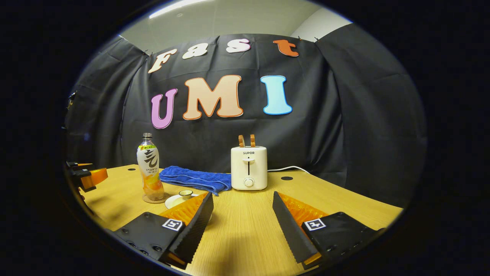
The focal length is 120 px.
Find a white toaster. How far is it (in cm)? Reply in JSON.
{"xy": [249, 156], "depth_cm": 41.6}
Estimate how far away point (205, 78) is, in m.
0.80
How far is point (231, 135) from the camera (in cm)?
79.5
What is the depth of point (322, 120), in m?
0.67
